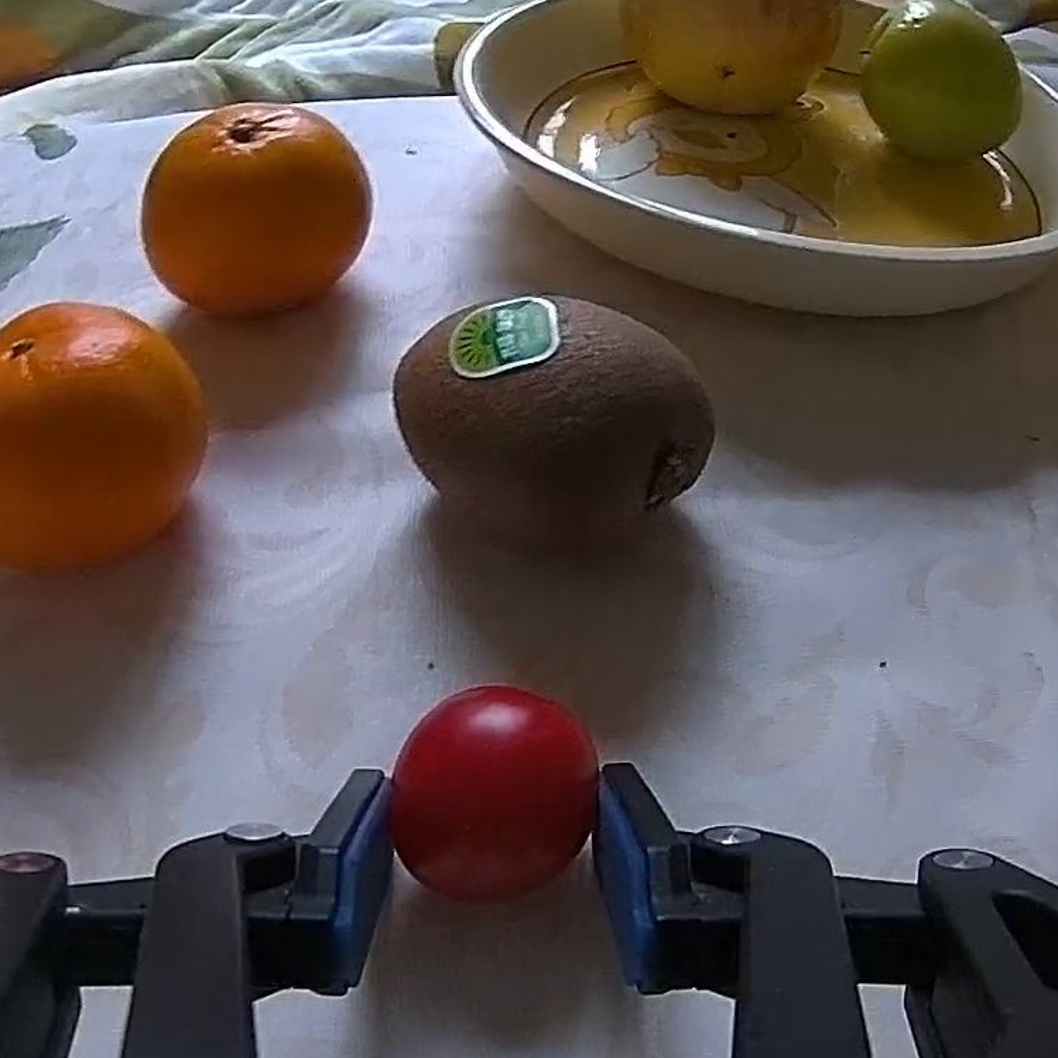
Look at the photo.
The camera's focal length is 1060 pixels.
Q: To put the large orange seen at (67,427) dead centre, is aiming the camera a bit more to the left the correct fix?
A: yes
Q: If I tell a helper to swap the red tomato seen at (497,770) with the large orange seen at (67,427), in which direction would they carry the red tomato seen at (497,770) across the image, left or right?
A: left
